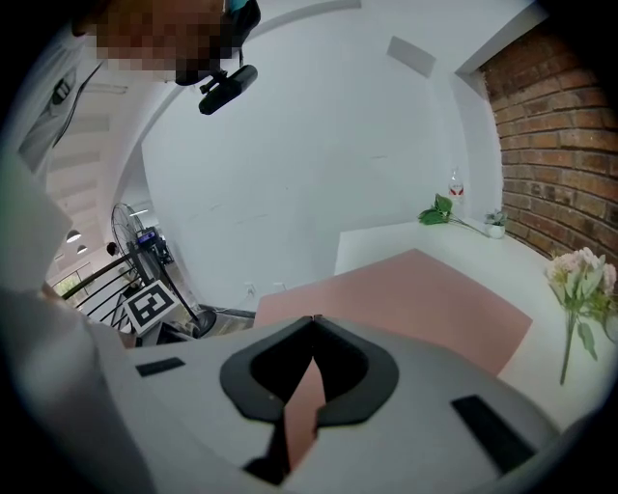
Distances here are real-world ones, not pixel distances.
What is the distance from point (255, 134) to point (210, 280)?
50.15 inches

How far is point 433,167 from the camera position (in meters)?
0.530

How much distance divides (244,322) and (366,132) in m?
1.709

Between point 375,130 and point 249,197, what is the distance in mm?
752

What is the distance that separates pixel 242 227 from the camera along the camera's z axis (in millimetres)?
897

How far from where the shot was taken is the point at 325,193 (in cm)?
70.9

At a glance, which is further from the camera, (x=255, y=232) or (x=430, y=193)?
(x=255, y=232)

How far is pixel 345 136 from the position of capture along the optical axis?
58.3 centimetres

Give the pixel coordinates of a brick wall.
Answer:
[540,126]

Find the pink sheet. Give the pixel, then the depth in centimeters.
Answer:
(406, 299), 17.6 centimeters

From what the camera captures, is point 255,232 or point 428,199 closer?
point 428,199

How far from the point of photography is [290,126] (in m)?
0.612

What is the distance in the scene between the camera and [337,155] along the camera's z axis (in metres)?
0.627

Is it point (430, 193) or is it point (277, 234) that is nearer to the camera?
point (430, 193)

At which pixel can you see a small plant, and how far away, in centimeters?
(439, 210), 46.6 centimeters

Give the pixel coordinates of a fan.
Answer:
(129, 236)

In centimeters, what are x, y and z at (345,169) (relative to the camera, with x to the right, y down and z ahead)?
(16.1, -36.9, 64.4)

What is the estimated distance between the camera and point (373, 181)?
0.637 meters

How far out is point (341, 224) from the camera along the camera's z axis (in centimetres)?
75.3

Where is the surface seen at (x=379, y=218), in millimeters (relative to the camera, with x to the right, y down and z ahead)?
(346, -140, 694)

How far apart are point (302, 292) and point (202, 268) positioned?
4.536ft
